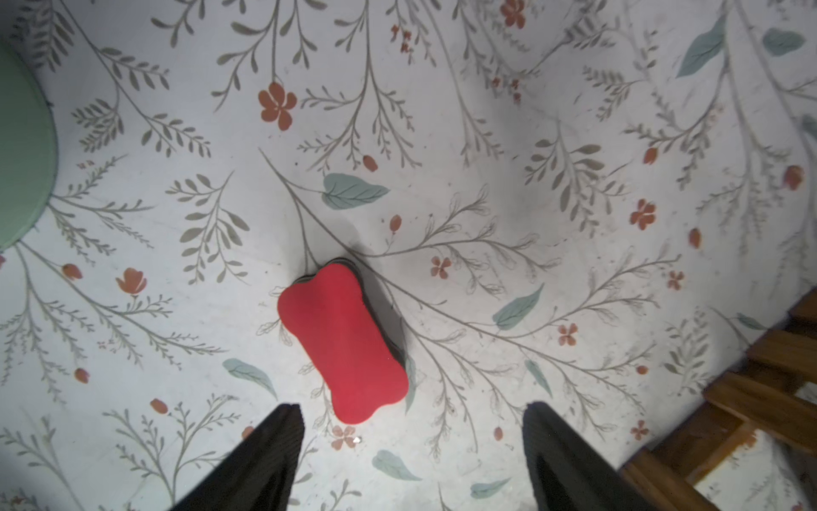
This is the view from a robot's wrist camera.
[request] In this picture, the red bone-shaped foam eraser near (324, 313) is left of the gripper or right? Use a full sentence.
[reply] With the gripper as reference, the red bone-shaped foam eraser near (324, 313) sits to the left.
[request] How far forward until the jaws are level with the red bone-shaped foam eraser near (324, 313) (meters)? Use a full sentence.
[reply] Only counting the approach direction, the red bone-shaped foam eraser near (324, 313) is forward of the fingertip plane by 0.041 m.
